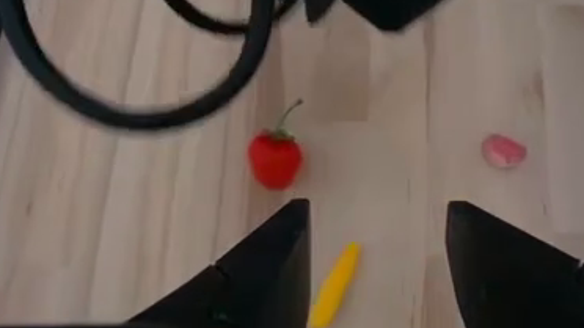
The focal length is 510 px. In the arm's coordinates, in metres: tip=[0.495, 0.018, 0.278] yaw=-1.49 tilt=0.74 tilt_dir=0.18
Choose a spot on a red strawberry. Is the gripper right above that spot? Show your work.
Red strawberry: at (275, 151)
Where the gripper would land: (383, 310)
Offset right in the image ≈ -0.075 m
Offset up in the image ≈ 0.109 m
Image right, in the arm's axes = (cos(yaw), sin(yaw)) = (cos(-1.49), sin(-1.49)) = (0.081, -0.997)
Image up, in the arm's axes = (-sin(yaw), cos(yaw)) = (0.997, 0.081)
Move = offset right × image right + offset up × image up = -0.075 × (0.081, -0.997) + 0.109 × (0.997, 0.081) = (0.103, 0.084) m
Target = tip + move = (0.495, 0.018) + (0.103, 0.084) = (0.598, 0.102) m
Length of the move = √(0.103² + 0.084²) = 0.133 m
Lined up (within 0.02 m)? 0.133 ≥ 0.02, so no
